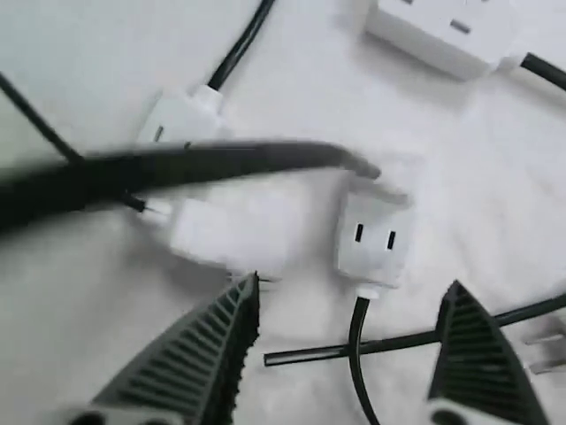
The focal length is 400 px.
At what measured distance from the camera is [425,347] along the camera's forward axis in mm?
173

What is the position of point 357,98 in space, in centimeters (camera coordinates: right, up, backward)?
(3.1, 4.7, -16.7)

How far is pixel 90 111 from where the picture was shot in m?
0.18

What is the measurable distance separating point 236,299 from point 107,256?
0.10m

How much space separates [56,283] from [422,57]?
7.58 inches

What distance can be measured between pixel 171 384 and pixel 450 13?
14.4 cm

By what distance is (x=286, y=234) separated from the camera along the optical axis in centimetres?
17.6

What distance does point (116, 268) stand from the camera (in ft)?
0.62

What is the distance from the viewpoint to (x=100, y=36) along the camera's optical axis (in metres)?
0.18

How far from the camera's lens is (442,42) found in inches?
5.55

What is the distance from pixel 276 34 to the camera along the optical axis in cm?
16.8

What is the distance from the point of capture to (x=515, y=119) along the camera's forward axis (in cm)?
15.9

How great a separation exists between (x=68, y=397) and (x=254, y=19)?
199 mm

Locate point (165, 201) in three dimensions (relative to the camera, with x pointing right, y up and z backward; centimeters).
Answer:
(-3.9, 0.4, -13.3)

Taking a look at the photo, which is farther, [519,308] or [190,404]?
[519,308]

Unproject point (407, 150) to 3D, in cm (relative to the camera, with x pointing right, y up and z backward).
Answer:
(5.1, 2.6, -16.6)

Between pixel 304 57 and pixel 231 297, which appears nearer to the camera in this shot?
pixel 231 297

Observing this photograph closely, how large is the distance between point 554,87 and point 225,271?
0.15 m

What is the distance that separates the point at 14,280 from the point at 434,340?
0.20m

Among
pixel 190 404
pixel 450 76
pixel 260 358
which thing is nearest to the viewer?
pixel 190 404

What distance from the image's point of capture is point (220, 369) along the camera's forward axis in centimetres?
8.9

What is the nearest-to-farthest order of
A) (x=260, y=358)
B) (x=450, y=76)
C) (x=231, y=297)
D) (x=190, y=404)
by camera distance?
(x=190, y=404) → (x=231, y=297) → (x=450, y=76) → (x=260, y=358)

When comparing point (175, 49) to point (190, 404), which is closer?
point (190, 404)
